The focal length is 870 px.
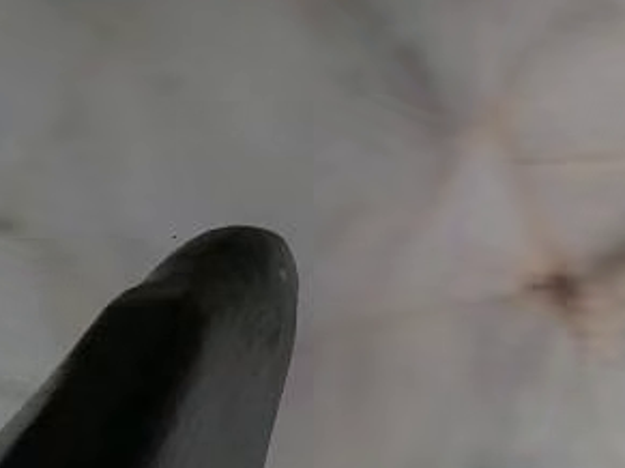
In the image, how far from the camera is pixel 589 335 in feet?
2.09

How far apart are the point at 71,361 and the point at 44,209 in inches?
31.36

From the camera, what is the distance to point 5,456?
6.6 centimetres

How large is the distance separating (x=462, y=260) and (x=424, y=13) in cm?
24.1

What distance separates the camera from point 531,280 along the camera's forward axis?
2.161 feet

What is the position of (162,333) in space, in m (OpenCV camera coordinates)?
(-0.012, 0.008, 0.073)

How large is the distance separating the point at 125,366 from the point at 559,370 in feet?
2.00

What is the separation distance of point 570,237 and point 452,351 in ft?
0.42

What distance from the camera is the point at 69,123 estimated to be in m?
0.84

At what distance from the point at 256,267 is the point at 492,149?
0.64 m

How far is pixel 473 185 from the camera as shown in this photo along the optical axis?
2.297ft

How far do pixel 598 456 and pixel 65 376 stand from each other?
61.3cm

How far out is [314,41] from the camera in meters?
0.80

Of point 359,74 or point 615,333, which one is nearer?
point 615,333

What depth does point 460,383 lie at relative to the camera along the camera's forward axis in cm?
65.7

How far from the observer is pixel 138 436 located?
6.4cm

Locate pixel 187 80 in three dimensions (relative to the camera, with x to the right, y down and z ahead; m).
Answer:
(-0.112, -0.143, 0.823)

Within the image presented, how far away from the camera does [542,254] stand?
2.170 feet

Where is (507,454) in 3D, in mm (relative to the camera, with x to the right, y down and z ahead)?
(146, 164, 637)
